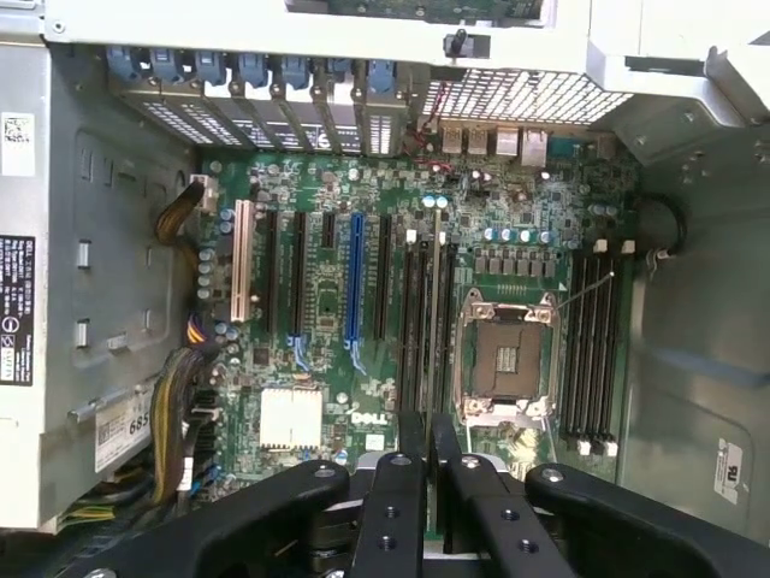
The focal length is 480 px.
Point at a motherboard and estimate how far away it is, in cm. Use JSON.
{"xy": [369, 289], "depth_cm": 34.9}
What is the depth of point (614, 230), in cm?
35.1
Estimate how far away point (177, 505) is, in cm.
31.4
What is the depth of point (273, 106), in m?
0.253
